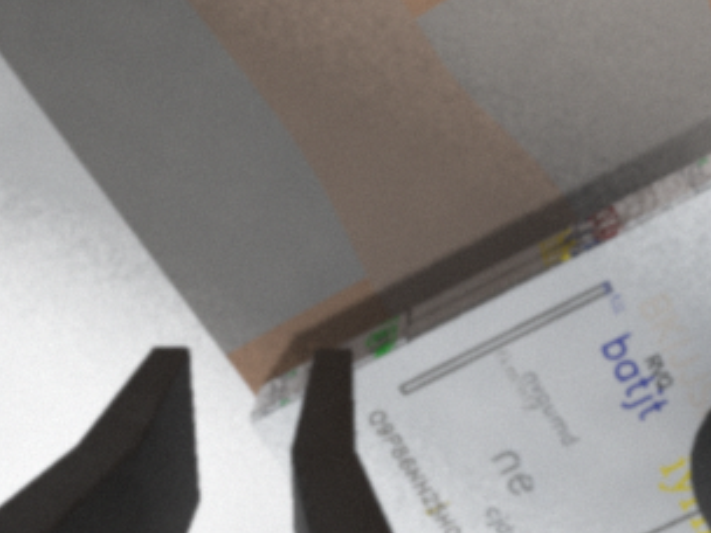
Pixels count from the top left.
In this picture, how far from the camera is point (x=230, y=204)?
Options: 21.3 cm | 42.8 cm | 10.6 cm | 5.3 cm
21.3 cm
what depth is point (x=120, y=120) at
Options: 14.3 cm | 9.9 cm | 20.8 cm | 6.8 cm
20.8 cm
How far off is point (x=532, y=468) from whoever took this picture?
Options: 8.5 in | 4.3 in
8.5 in
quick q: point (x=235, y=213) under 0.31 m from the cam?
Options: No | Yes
Yes
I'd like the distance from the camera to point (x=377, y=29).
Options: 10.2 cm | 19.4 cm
19.4 cm
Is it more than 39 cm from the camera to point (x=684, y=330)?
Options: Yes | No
No
